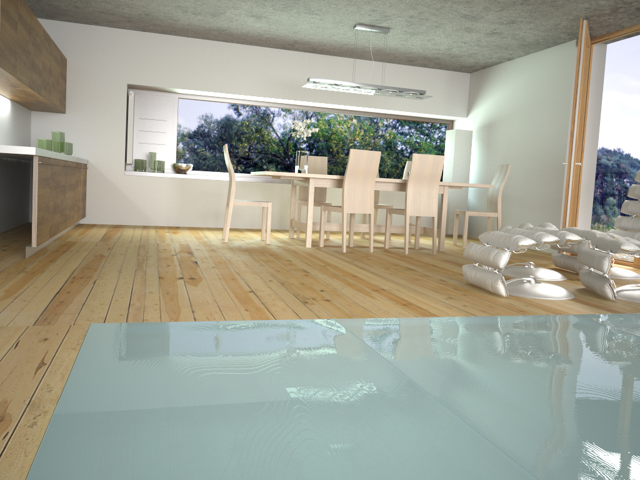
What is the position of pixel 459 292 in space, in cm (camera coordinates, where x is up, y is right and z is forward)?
(-45, 91, 364)

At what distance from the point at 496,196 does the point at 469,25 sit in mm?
1976

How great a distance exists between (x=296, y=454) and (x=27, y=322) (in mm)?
1573

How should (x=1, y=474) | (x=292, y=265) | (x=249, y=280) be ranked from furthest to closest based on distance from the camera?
1. (x=292, y=265)
2. (x=249, y=280)
3. (x=1, y=474)

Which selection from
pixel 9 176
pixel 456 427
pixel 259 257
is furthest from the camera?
pixel 9 176

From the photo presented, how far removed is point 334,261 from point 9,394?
10.9ft

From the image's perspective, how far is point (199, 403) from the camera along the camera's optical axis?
1.61m

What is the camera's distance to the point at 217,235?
6.45 m

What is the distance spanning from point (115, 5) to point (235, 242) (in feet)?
9.43

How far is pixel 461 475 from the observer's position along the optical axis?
1279 millimetres

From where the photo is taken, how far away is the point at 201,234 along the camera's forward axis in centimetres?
642

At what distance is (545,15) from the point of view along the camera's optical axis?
5.51 m

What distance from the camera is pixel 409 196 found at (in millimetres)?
5627

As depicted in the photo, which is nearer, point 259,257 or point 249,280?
point 249,280

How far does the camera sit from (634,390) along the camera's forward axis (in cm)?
192

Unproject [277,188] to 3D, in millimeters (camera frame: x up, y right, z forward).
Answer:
(482, -590, 7638)

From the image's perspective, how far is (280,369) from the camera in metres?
1.93

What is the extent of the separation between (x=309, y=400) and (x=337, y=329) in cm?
86

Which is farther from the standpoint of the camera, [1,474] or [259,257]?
[259,257]

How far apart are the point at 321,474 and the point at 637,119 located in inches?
839

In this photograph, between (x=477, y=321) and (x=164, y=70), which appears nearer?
(x=477, y=321)

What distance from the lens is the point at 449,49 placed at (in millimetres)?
7022

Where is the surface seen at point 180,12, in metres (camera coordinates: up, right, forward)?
(2.31, -1.53, 6.09)
